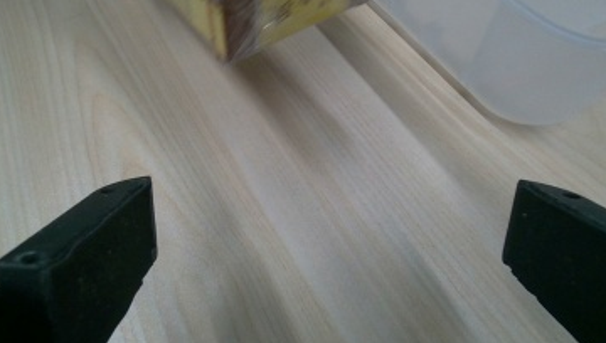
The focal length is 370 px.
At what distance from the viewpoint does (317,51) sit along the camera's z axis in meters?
0.174

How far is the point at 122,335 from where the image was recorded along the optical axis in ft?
0.382

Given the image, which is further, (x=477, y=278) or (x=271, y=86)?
(x=271, y=86)

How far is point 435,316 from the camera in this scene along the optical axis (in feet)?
0.388

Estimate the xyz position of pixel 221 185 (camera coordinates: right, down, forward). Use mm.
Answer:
(-32, 6, 141)

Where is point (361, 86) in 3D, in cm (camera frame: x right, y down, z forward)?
(2.6, -3.8, 16.3)

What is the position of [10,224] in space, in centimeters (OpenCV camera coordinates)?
(-11.2, 2.0, 13.5)

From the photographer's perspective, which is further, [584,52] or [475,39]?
[475,39]

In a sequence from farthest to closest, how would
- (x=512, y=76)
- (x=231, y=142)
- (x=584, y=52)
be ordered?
(x=231, y=142) > (x=512, y=76) > (x=584, y=52)

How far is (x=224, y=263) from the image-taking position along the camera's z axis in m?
0.127

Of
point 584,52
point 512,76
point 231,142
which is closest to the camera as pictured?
point 584,52

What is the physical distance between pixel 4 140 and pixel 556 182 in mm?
227

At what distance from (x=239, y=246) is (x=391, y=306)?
2.16 inches

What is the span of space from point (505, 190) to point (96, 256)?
0.135m

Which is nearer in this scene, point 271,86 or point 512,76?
point 512,76

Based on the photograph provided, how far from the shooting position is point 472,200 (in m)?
0.137

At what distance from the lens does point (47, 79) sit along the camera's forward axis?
170 mm

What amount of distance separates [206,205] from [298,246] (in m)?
0.038

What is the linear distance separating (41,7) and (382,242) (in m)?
0.219

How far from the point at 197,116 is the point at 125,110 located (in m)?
0.034

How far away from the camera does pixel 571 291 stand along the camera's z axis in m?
0.073

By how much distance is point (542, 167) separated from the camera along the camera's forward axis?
0.468 ft

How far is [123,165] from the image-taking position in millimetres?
146
